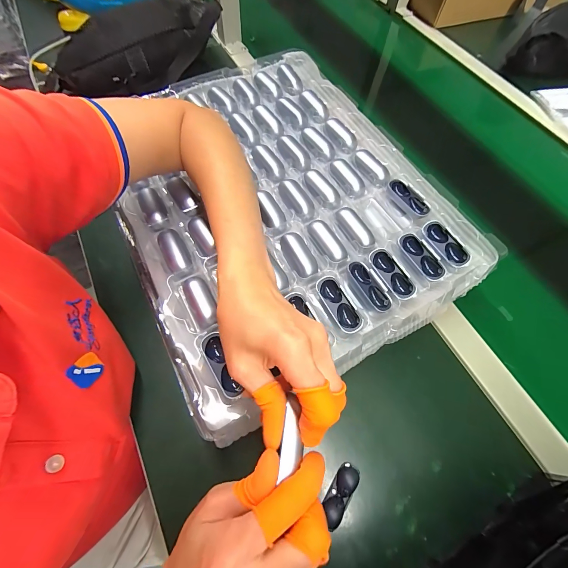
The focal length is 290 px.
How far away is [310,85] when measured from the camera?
1.411ft

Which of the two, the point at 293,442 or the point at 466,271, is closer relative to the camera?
the point at 293,442

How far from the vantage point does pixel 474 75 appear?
616 mm

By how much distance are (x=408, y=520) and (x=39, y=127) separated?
0.43 m

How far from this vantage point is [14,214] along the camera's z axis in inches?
7.74

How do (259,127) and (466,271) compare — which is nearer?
(466,271)

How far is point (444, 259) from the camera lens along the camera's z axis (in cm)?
31.1

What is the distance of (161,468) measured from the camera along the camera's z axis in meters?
0.28

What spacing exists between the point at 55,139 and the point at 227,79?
1.051 ft

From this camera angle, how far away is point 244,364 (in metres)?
0.18

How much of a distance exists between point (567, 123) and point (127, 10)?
833 millimetres

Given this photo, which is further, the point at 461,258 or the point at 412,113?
the point at 412,113

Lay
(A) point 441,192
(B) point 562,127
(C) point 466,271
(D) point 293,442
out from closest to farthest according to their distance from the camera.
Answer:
(D) point 293,442 → (C) point 466,271 → (A) point 441,192 → (B) point 562,127

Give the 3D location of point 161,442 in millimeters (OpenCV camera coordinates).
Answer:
(-125, 162, 296)

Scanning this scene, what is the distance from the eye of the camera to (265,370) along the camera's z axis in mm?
191

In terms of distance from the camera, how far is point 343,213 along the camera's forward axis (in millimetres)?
336

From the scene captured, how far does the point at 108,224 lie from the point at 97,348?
22.3 cm

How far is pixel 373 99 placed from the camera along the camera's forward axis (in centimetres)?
70.5

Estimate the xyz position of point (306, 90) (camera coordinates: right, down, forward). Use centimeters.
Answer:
(3.4, -28.5, 42.7)

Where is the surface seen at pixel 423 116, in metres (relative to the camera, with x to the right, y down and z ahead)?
(0.289, -0.345, 0.599)

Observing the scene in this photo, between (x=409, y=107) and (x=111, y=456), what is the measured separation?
0.78 m

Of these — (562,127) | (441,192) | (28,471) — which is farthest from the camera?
(562,127)

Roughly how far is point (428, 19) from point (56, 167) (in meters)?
0.85
